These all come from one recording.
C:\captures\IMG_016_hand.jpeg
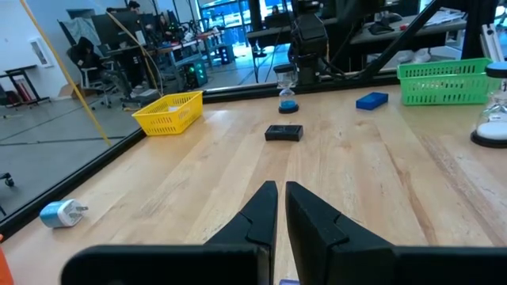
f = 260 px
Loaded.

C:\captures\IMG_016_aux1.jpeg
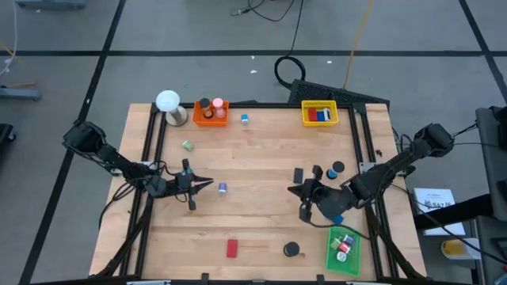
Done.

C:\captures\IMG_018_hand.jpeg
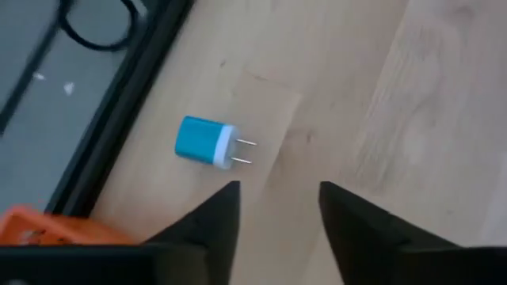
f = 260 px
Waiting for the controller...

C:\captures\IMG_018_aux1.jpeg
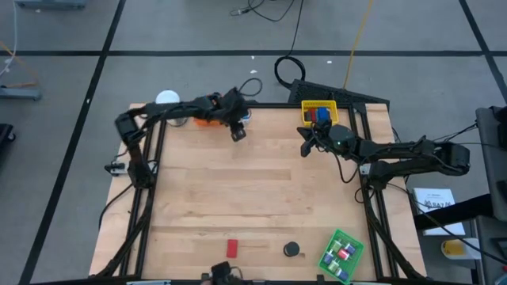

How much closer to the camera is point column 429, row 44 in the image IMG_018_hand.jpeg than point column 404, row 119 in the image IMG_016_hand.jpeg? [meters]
0.249 metres
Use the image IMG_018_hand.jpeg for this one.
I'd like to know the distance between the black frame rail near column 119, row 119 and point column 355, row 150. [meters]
approx. 0.169 metres
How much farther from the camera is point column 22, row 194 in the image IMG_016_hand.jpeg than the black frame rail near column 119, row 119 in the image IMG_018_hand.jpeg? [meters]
2.076 metres
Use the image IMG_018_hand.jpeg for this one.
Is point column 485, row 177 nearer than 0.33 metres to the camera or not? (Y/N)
Y
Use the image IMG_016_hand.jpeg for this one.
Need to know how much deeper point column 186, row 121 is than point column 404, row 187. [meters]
approx. 0.299 metres
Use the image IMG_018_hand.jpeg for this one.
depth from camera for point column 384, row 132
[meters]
approx. 0.178 metres
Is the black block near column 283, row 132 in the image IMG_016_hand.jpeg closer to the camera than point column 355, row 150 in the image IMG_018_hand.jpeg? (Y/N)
N
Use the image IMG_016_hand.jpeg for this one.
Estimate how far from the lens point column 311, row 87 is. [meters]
approx. 0.660 metres
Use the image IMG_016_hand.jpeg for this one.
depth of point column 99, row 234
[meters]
approx. 0.307 metres
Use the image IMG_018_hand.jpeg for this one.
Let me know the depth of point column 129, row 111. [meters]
approx. 0.190 metres
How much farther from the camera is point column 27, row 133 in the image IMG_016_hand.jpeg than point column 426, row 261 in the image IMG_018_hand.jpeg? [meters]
3.987 metres
